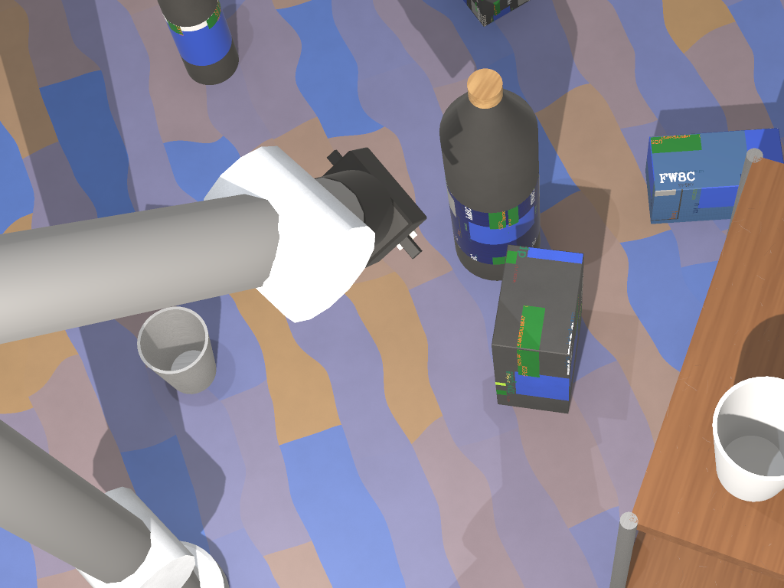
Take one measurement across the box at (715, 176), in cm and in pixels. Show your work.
Real size ≈ 9.1 cm
Edges: (712, 133), (718, 219)
Apparent size = √((718 - 712)² + (219 - 133)²) = 86 px
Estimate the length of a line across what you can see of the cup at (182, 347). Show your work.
Real size ≈ 9.0 cm
Edges: (147, 320), (215, 374)
Apparent size = √((215 - 147)² + (374 - 320)²) = 87 px
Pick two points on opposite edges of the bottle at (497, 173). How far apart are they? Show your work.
Real size ≈ 8.6 cm
Edges: (445, 175), (538, 173)
Apparent size = √((538 - 445)² + (175 - 173)²) = 93 px
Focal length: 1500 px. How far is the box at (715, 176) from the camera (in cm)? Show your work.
Depth = focal length × real size / apparent size = 1500 × 9.1 / 86 = 158.7 cm
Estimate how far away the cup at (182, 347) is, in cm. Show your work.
Depth = focal length × real size / apparent size = 1500 × 9.0 / 87 = 155.2 cm
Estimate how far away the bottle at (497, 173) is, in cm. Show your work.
Depth = focal length × real size / apparent size = 1500 × 8.6 / 93 = 138.7 cm
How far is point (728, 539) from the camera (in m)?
1.103
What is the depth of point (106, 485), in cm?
148.2
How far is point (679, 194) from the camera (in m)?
1.477
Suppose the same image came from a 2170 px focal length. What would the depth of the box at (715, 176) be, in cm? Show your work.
Depth = focal length × real size / apparent size = 2170 × 9.1 / 86 = 229.6 cm
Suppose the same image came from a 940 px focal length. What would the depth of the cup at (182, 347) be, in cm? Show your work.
Depth = focal length × real size / apparent size = 940 × 9.0 / 87 = 97.2 cm
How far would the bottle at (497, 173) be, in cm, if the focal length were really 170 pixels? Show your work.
Depth = focal length × real size / apparent size = 170 × 8.6 / 93 = 15.7 cm
